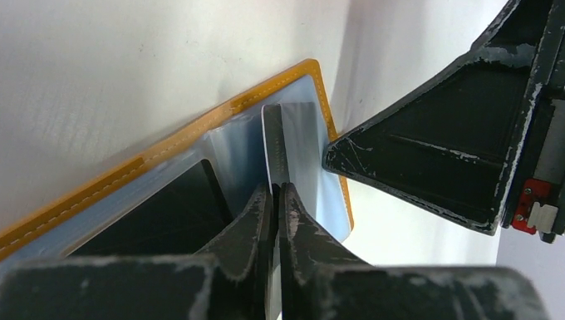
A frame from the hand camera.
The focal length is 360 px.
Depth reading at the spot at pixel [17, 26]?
8.9 cm.

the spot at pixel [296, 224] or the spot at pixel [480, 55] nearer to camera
The spot at pixel [296, 224].

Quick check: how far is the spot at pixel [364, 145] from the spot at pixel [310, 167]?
2.8 cm.

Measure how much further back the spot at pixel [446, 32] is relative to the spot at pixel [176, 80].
19.0 cm.

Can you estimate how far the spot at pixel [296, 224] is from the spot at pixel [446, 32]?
29.0 cm.

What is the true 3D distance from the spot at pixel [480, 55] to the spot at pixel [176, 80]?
11.3 cm.

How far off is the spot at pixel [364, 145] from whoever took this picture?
17.2 cm.

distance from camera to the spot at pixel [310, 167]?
17.9 cm.

